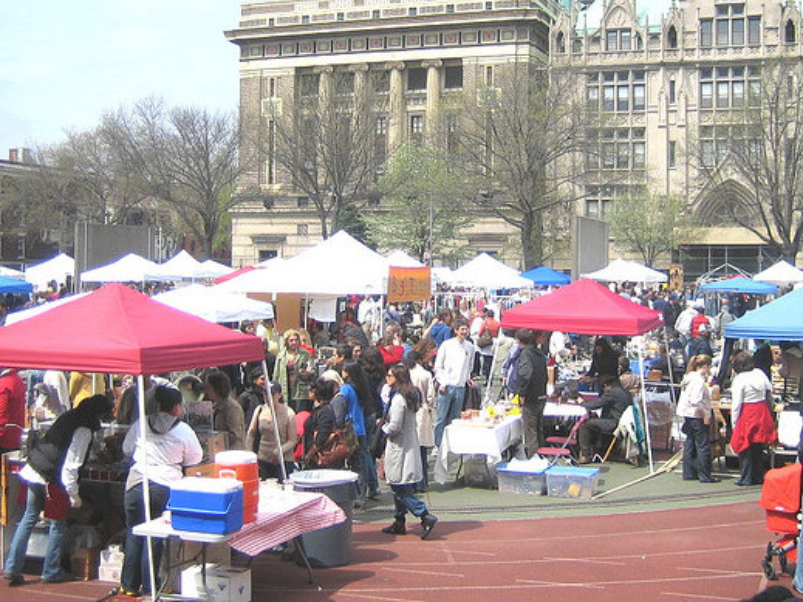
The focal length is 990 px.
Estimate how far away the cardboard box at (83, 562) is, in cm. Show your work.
Edges: (85, 548), (85, 580)
Real size ≈ 29.2 cm
Size in the image = 580 - 548 = 32 px
Depth = focal length * real size / size in the image = 990 * 29.2 / 32 = 903.4 cm
